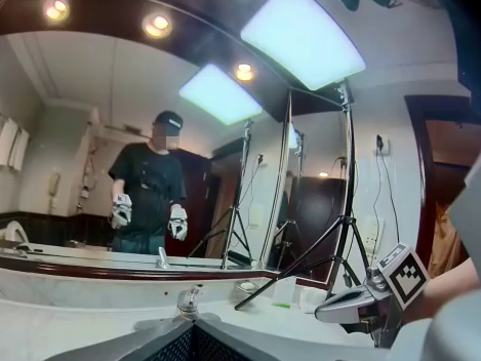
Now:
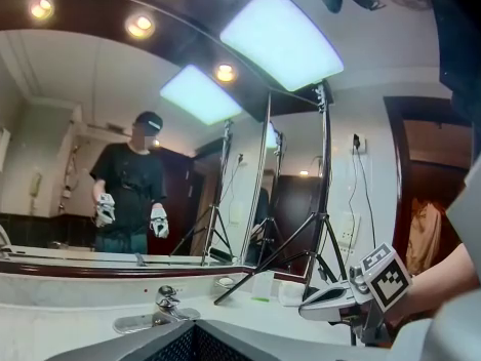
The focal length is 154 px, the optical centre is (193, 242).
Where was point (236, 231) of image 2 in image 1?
[255, 233]
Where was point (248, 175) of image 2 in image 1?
[268, 177]
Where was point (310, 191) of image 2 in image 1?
[332, 193]
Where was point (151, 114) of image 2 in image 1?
[171, 113]
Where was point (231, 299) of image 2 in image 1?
[252, 305]
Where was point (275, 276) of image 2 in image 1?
[297, 281]
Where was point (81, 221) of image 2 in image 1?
[99, 220]
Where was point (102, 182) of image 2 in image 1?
[121, 181]
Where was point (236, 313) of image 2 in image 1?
[255, 318]
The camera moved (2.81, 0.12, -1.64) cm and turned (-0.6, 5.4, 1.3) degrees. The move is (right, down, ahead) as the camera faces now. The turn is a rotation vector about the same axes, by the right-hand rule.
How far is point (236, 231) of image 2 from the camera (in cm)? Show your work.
Match in image 1: (255, 233)
Lens distortion: small
With the camera's turn undone = (255, 233) rotated by (0.6, -5.4, -1.3) degrees = (239, 230)
Shift in x = 239 - 236 = 3 px, too small to triangulate
Depth by eye ~ 111.8 cm
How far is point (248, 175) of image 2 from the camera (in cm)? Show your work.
Match in image 1: (268, 177)
Lens distortion: too large to triangulate
Depth by eye ~ 106.0 cm
